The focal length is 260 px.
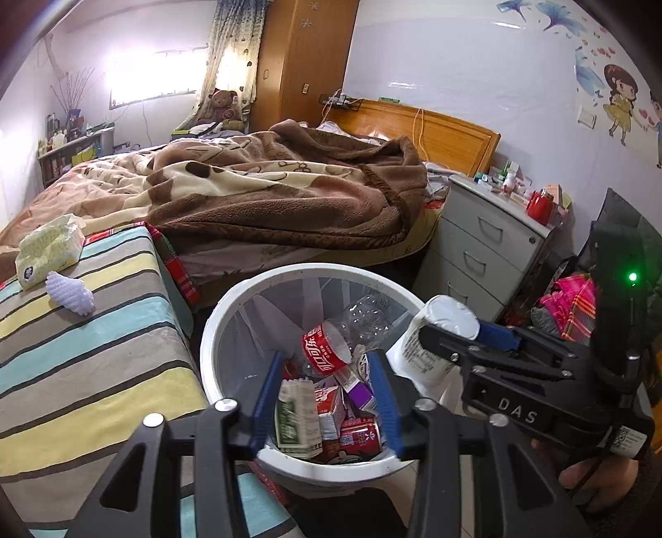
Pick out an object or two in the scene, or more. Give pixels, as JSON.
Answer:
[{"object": "window", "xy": [153, 75]}]

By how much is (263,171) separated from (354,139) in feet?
1.370

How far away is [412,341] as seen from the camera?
0.179 metres

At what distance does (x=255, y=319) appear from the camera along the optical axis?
27.7 centimetres

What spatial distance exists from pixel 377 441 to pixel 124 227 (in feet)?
1.652

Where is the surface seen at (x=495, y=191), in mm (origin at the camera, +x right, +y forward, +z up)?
(582, 700, 346)

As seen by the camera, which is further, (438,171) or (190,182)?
(438,171)

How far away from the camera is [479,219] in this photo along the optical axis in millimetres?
711

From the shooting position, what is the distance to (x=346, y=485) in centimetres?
13.5

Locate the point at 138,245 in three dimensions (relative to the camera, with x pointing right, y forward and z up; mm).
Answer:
(-282, 297, 67)

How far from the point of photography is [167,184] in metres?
0.524

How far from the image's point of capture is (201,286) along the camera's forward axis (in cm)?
49.2

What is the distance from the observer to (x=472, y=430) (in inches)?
2.55

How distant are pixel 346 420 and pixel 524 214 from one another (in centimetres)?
80.6

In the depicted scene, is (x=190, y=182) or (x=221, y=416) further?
(x=190, y=182)

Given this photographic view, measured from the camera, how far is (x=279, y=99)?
151.6 cm

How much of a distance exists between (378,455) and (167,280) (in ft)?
1.434

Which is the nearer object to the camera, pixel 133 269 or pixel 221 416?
pixel 221 416
